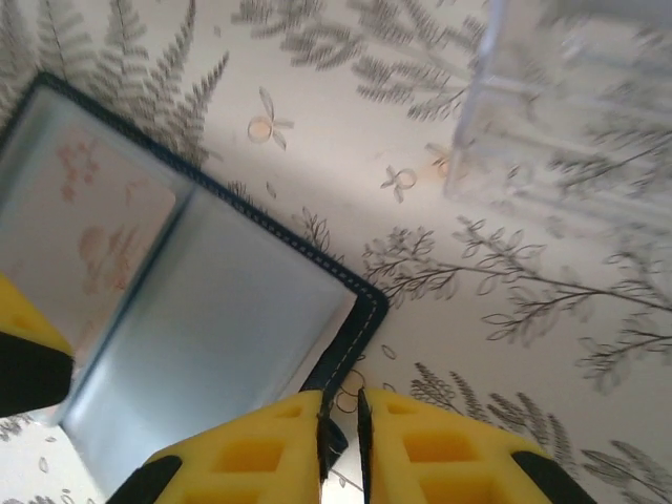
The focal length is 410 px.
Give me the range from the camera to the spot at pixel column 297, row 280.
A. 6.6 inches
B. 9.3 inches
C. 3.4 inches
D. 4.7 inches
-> D.
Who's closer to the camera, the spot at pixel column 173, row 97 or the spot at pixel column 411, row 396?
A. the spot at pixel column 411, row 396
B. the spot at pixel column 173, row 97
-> A.
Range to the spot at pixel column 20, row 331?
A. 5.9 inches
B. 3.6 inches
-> B.
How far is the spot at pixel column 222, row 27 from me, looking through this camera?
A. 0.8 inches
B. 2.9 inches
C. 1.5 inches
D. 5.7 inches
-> D.
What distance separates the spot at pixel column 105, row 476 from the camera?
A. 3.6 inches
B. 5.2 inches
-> B.
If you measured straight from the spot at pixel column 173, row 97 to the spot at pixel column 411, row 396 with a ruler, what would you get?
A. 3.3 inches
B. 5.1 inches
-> B.
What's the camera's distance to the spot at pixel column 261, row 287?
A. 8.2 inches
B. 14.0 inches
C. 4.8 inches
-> C.
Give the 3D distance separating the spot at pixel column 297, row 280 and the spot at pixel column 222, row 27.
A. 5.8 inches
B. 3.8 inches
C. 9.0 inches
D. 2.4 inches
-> B.
